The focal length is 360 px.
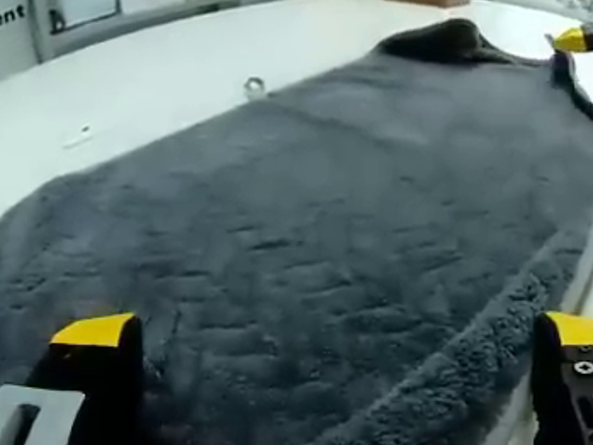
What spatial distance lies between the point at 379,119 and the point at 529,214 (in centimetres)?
15.2

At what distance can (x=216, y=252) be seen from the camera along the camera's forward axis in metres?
0.176

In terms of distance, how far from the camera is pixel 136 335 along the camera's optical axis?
0.349ft

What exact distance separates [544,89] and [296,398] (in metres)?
0.441

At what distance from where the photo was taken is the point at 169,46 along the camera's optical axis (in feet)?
1.960

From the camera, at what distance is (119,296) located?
15.2 cm

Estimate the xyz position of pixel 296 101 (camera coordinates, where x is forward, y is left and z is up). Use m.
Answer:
(0.335, 0.001, 0.117)

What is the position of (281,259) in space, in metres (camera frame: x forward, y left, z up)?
(0.172, 0.007, -0.017)

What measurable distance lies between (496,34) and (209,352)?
0.832 m

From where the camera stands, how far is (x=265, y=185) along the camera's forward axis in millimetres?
223

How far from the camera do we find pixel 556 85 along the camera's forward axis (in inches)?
13.90

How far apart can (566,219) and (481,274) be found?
0.079 metres

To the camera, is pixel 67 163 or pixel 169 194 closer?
pixel 169 194

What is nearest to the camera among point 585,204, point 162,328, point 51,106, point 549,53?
point 162,328

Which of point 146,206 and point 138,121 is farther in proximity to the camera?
point 138,121

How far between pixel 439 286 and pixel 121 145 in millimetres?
275

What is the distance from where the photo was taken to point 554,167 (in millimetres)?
217

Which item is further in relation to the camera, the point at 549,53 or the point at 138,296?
the point at 549,53

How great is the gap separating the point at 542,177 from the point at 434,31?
11.65 inches

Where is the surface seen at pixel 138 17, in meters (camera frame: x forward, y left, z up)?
(1.782, 1.004, 1.182)

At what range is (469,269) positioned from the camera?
0.521 ft

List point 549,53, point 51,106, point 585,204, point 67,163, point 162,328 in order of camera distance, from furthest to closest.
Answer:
point 549,53, point 51,106, point 67,163, point 585,204, point 162,328

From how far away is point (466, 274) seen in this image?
0.513 ft
